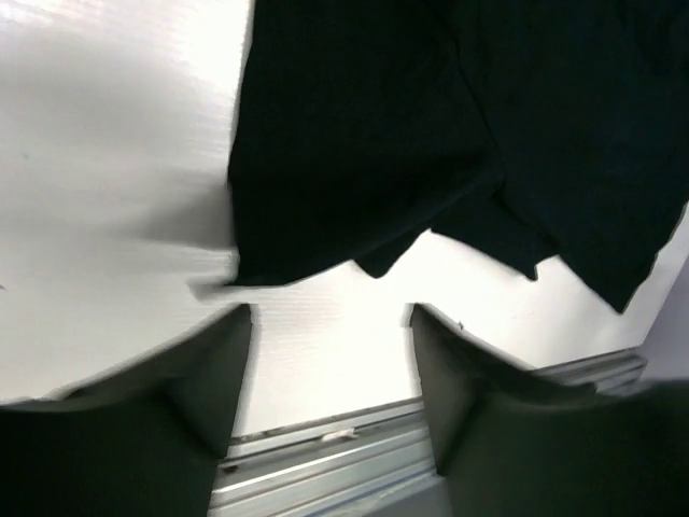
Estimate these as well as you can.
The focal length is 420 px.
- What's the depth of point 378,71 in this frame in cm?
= 22.1
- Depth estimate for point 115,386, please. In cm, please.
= 8.3
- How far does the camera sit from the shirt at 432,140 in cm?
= 25.6
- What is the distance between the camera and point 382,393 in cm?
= 34.3
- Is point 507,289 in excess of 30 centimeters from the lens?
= Yes
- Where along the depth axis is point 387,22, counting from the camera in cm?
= 21.2
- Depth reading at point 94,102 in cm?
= 16.0
